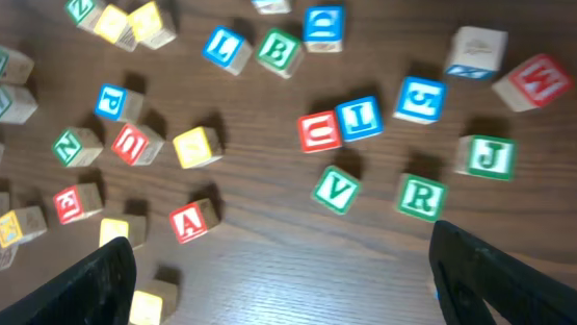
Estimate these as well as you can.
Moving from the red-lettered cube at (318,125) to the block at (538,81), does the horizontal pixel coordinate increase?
yes
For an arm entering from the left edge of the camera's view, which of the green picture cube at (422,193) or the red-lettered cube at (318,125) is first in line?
the red-lettered cube
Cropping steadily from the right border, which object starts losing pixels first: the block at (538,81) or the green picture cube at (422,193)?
the block
